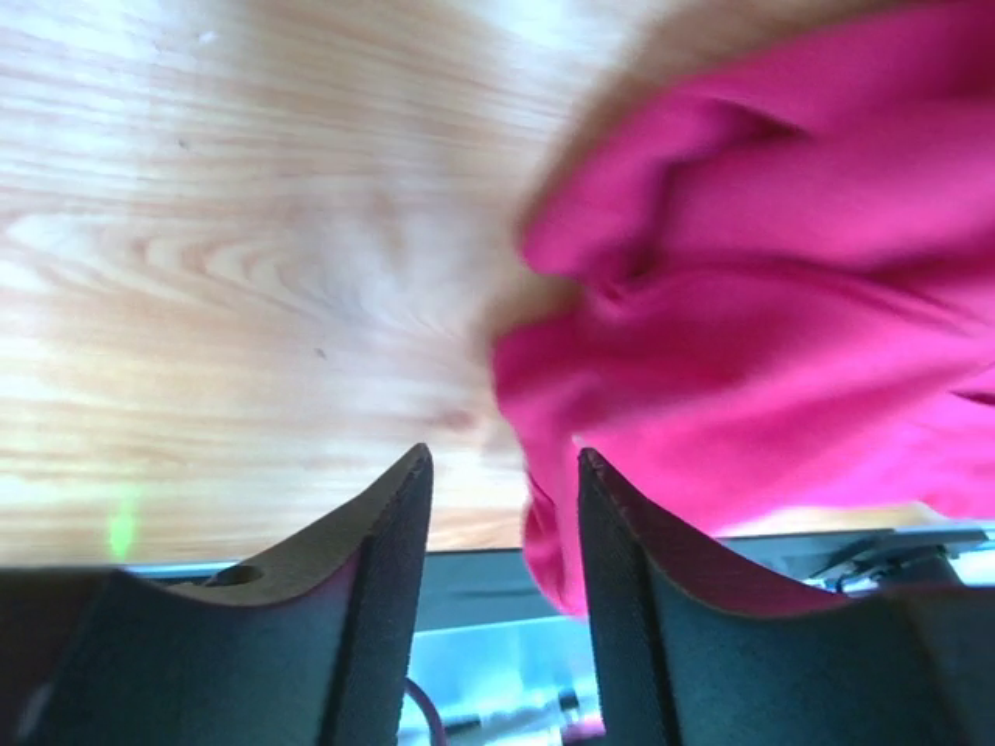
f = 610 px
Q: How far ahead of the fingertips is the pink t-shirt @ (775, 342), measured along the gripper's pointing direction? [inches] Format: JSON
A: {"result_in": 0.4}
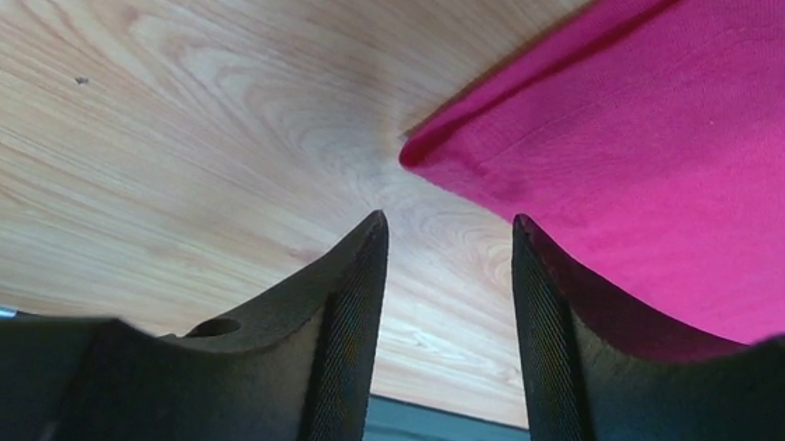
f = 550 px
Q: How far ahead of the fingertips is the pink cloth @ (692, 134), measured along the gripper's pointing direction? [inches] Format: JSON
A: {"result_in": 0.7}
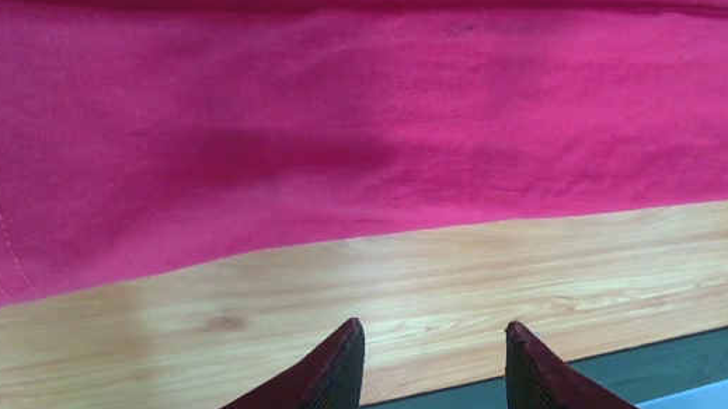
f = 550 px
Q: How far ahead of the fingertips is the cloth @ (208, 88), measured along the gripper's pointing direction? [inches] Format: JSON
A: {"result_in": 1.6}
